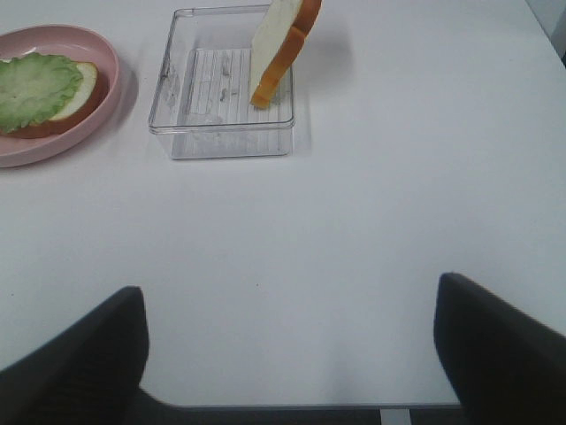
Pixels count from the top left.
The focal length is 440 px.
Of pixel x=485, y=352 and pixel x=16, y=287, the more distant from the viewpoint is pixel x=16, y=287.
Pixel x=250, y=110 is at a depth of 47.1 centimeters.
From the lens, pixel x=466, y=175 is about 41.0 centimeters away.
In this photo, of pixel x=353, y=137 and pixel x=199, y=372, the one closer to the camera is pixel x=199, y=372.
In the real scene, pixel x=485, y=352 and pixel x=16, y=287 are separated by 37.9 centimeters, point to point.
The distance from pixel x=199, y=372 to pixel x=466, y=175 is 28.6 centimeters.
